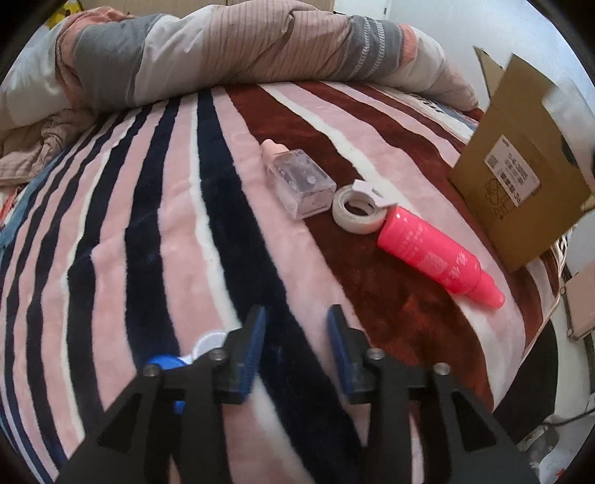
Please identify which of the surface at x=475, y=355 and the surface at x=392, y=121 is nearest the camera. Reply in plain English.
The surface at x=475, y=355 is closer.
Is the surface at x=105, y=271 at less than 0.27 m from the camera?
yes
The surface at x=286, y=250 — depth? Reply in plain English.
It's 0.148 m away.
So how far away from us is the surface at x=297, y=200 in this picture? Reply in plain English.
Roughly 0.152 m.
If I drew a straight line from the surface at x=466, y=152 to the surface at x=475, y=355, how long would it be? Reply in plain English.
Estimated: 0.198 m.
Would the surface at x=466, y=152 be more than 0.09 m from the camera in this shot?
yes
